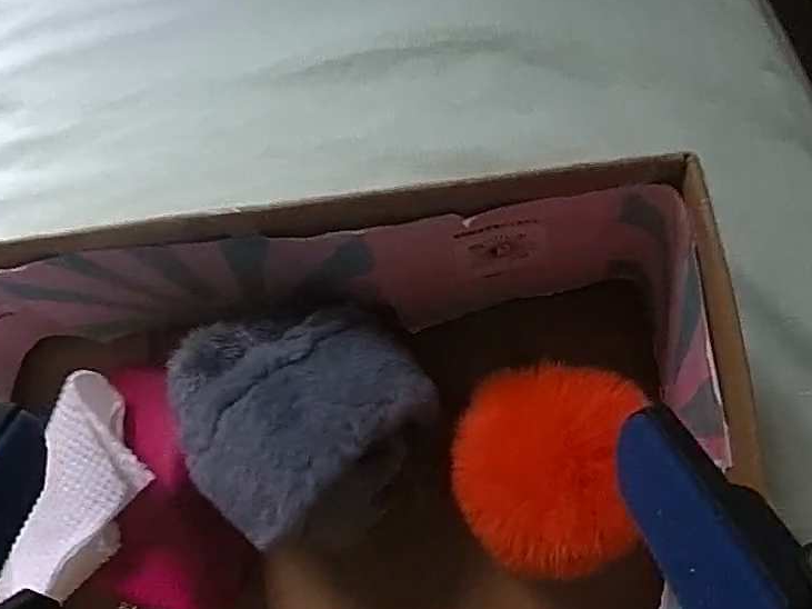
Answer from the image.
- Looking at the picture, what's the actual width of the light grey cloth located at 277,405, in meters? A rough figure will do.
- 0.08 m
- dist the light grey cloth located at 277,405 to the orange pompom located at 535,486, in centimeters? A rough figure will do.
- 8 cm
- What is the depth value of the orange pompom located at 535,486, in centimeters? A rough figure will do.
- 19 cm
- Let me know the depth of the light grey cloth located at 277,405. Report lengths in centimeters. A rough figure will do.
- 20 cm
